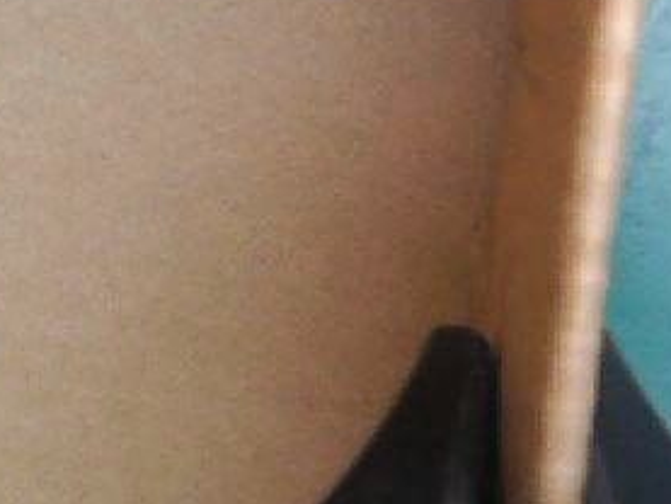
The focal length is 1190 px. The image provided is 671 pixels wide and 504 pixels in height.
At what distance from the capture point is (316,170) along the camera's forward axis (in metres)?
0.163

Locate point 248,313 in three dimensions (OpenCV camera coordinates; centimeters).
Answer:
(-1.2, 0.8, 16.9)

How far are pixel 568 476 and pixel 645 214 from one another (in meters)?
0.081

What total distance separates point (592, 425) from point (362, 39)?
0.077m

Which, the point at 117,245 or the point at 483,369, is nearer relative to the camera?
the point at 483,369

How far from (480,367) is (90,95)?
79 millimetres

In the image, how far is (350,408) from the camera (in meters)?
0.169

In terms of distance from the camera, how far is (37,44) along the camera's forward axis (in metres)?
0.165

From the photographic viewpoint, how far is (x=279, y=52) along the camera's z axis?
0.160m

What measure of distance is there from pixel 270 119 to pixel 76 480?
0.058 m

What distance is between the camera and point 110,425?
17.6 centimetres

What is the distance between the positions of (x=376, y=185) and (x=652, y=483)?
0.079 metres

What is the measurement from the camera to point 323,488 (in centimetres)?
17.2

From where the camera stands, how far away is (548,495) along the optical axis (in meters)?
0.089

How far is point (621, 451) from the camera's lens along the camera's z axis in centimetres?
9.4

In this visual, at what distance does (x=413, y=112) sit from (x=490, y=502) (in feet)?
0.235

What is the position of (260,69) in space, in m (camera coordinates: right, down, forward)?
(-0.010, -0.024, 0.161)

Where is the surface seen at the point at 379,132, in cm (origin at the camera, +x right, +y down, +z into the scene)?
(0.6, -1.6, 16.0)

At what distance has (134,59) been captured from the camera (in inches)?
6.43

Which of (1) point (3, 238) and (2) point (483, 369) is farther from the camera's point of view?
(1) point (3, 238)
